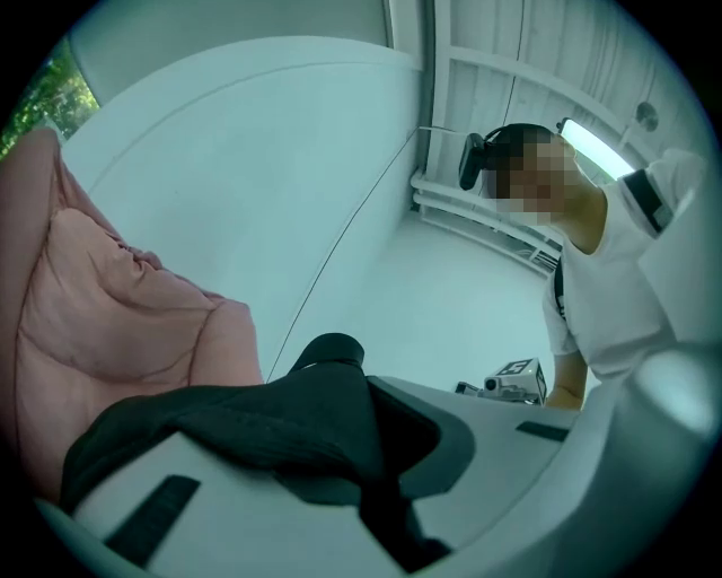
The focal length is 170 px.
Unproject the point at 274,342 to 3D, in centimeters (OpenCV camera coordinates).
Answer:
(-35.9, 22.4, 66.5)

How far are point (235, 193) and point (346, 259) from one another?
689 mm

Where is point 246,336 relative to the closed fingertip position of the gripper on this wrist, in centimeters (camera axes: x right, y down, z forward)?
(-30.9, 7.2, 28.9)

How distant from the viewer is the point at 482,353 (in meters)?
1.152

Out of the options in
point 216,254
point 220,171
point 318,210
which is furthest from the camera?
point 318,210

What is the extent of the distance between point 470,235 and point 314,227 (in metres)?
1.729

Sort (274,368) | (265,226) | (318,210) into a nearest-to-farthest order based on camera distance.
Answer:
(265,226) < (318,210) < (274,368)

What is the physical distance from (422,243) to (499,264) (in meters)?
0.864

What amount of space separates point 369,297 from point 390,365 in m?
0.578

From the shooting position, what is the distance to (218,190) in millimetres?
285

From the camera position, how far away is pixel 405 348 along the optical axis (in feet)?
4.095

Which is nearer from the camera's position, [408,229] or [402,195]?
[402,195]

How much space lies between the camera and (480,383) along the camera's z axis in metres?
1.056

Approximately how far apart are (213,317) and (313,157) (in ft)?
1.853

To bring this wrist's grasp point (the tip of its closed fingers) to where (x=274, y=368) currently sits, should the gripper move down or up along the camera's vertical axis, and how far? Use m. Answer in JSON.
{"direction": "down", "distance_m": 0.317}

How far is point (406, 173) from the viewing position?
4.366 feet

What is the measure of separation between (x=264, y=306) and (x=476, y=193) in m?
2.179

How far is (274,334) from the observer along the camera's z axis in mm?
647

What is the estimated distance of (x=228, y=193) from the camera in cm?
31.0

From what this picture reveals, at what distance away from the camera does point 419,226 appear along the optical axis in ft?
5.857

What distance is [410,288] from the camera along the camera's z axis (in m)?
1.463

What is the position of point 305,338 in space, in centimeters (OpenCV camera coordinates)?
(-29.0, 25.9, 87.5)

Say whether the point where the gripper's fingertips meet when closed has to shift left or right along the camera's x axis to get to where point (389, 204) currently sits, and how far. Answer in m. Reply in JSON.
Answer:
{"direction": "right", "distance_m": 0.236}

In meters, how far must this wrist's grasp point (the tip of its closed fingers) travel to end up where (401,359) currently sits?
1.241

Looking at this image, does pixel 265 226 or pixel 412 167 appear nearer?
pixel 265 226

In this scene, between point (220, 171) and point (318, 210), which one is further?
point (318, 210)

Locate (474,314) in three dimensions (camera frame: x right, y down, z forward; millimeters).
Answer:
(995, 210, 1300)
